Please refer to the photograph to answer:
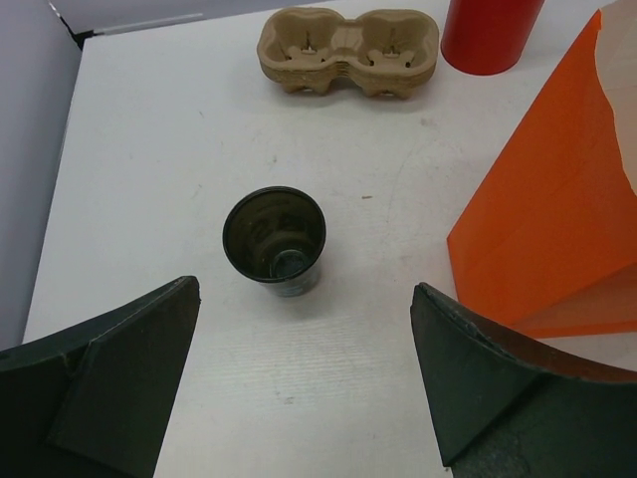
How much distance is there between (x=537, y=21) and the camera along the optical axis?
1.752 feet

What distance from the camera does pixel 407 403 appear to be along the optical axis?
355mm

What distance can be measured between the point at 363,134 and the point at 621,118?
352 millimetres

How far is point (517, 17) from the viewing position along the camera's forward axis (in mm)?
433

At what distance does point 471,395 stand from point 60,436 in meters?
0.09

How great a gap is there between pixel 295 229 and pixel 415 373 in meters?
0.18

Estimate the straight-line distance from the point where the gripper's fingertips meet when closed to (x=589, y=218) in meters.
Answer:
0.13

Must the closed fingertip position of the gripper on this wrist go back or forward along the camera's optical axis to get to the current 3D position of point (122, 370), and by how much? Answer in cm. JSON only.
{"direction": "back", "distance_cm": 5.6}

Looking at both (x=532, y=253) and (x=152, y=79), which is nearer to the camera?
(x=532, y=253)

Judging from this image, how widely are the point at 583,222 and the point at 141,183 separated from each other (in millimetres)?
465

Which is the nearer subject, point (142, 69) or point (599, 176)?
point (599, 176)

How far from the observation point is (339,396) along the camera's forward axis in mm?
364

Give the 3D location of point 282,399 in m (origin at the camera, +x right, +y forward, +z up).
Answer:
(-0.032, 0.368, -0.147)

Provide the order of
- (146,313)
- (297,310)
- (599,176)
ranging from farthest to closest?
1. (297,310)
2. (599,176)
3. (146,313)

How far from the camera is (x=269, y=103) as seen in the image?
1.707 ft

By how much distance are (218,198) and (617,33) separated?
0.39 metres

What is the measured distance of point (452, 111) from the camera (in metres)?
0.49

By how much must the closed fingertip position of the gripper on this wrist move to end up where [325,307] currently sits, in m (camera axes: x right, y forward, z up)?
(0.015, 0.251, -0.048)

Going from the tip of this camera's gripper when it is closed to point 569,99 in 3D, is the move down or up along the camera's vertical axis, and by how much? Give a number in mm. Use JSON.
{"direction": "up", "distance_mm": 84}

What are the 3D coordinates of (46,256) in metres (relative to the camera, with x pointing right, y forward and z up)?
(-0.320, 0.458, -0.015)

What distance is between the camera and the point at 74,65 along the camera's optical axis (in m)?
0.62

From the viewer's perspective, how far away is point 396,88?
0.46m

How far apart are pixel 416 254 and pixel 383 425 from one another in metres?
0.17

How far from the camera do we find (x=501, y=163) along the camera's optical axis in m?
0.26

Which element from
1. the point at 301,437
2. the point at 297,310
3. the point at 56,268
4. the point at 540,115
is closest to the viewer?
the point at 540,115

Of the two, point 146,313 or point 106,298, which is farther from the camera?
point 106,298

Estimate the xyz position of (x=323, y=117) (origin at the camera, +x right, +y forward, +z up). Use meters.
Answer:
(0.010, 0.502, 0.162)
